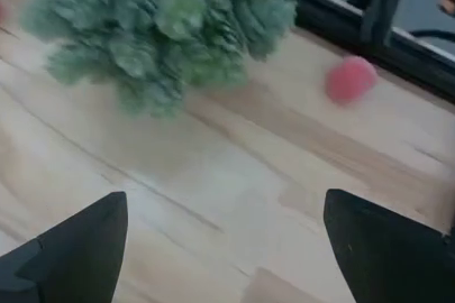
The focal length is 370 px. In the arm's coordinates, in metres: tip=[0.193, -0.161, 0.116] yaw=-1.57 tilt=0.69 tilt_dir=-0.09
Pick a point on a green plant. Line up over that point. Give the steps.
Green plant: at (157, 8)
Where the gripper would land: (193, 236)
Gap right in the image ~ -0.024 m
Gap up in the image ~ 0.081 m
Image right, in the arm's axes = (cos(yaw), sin(yaw)) = (cos(-1.57), sin(-1.57)) = (0.001, -1.000)
Image up, in the arm's axes = (-sin(yaw), cos(yaw)) = (1.000, 0.001)
Move = gap right * image right + gap up * image up = -0.024 * (0.001, -1.000) + 0.081 * (1.000, 0.001) = (0.081, 0.024) m
New position = tip + move = (0.193, -0.161) + (0.081, 0.024) = (0.274, -0.137) m
Length of the move = sqrt(0.081**2 + 0.024**2) = 0.084 m
Lined up before moving (within 0.02 m)? 0.084 >= 0.02, so no
